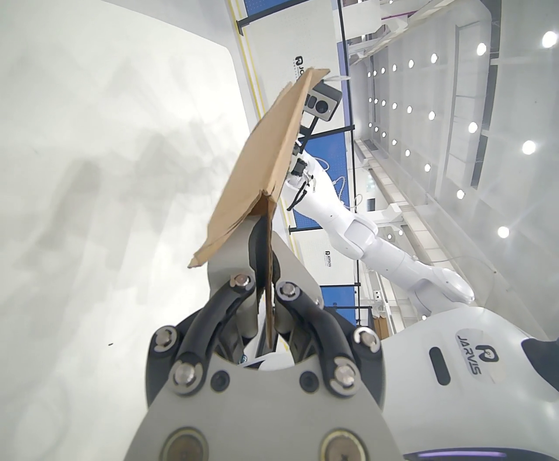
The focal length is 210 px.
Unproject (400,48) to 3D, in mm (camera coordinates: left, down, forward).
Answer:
(-3153, -4399, 4577)

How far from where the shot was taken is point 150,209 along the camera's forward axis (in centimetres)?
26.9

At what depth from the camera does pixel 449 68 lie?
3.522 metres

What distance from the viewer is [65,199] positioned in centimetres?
17.5

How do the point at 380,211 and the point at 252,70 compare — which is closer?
the point at 252,70

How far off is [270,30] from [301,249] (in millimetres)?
3210

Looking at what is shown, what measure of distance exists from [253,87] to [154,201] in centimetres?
299.8

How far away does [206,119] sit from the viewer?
41.8 centimetres

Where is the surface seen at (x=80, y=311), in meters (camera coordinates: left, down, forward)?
(0.169, 0.070, 0.179)

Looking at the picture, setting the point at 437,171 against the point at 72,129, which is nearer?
the point at 72,129

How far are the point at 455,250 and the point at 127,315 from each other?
19.065 ft

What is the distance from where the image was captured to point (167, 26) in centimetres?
31.0

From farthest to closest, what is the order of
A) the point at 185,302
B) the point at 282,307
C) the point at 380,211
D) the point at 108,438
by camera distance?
the point at 380,211
the point at 185,302
the point at 108,438
the point at 282,307

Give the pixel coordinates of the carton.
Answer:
(257, 173)

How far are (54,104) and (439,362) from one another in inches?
25.17

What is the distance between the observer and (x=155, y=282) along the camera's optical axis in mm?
267

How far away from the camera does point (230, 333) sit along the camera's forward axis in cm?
8.4

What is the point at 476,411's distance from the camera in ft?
0.915
